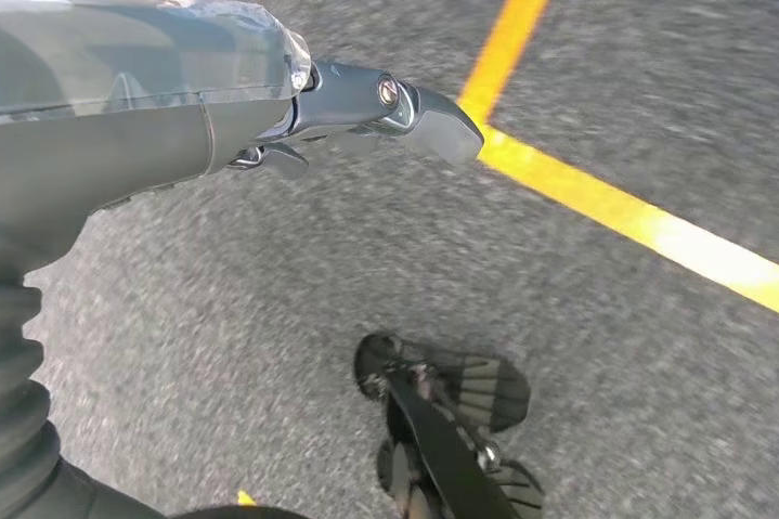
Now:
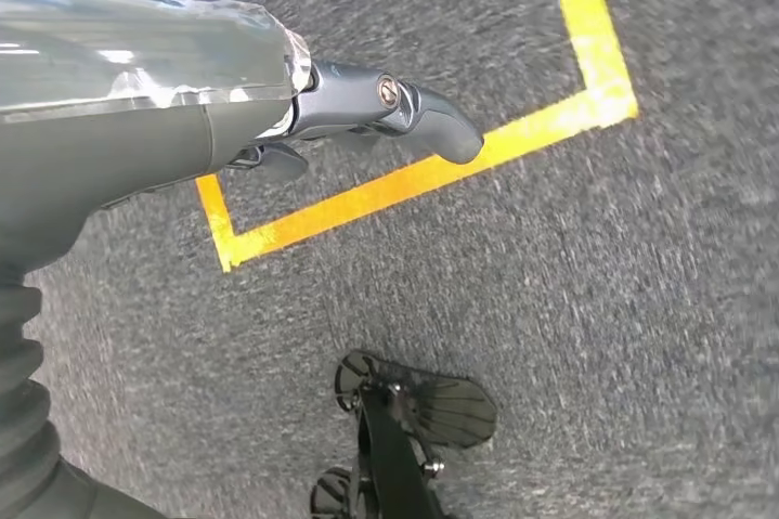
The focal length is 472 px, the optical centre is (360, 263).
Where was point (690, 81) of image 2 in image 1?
[777, 39]
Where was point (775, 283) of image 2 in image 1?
out of view
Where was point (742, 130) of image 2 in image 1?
out of view
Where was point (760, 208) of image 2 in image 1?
out of view
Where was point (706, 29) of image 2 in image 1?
out of view
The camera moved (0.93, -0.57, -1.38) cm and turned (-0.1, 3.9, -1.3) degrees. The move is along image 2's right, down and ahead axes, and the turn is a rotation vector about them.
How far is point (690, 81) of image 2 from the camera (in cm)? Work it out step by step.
Same point in image 1: (777, 39)
Lens distortion: small
Corrected for the turn = (777, 39) rotated by (0.1, -3.9, 1.3) degrees = (728, 59)
Disparity in x = 728 - 690 = 38 px
Pixels from centre = 728 - 360 = 368 px
Depth = (focal length * move right - pixels from centre * move ahead) / disparity = (472 * 0.93 - 368 * (-1.38)) / 38 = (438.96 - (-507.84)) / 38 = 946.8 / 38 = 24.9 cm
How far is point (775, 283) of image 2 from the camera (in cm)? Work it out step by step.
Same point in image 1: out of view, so can't triangulate
Estimated depth ≈ 26.0 cm
